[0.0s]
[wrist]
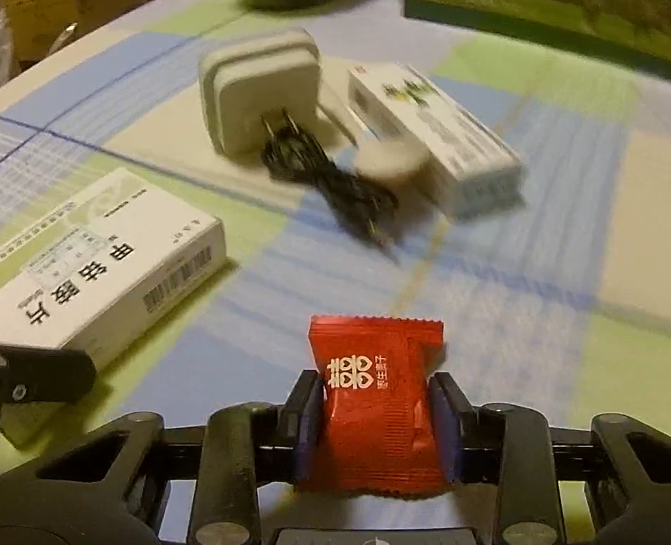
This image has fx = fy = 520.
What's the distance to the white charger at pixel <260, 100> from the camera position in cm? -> about 25.2 centimetres
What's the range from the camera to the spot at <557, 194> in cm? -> about 24.9 centimetres
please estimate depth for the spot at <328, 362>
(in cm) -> about 14.2 centimetres
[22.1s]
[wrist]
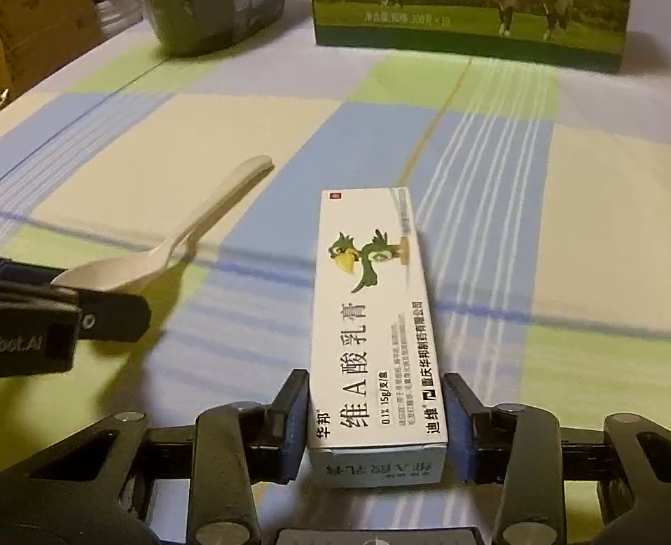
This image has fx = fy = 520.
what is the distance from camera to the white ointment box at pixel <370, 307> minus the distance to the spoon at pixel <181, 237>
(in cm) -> about -9.9 centimetres
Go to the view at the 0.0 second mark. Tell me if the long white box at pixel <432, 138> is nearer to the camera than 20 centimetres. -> no
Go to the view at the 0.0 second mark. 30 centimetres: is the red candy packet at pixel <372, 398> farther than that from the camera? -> no
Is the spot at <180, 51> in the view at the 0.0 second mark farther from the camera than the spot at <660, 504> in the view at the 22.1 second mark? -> yes
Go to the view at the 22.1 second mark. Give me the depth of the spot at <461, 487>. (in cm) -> about 14.6 centimetres
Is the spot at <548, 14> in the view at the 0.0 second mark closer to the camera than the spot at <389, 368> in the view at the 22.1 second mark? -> no
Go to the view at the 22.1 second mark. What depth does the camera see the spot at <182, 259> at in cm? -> about 24.5 centimetres
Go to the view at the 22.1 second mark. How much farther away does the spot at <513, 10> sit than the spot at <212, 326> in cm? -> about 15.5 centimetres
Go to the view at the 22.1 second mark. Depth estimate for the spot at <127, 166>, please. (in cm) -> about 31.7 centimetres
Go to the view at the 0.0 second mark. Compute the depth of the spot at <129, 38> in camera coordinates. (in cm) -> about 43.8 centimetres
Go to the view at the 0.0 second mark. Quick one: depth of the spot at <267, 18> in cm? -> about 44.9 centimetres
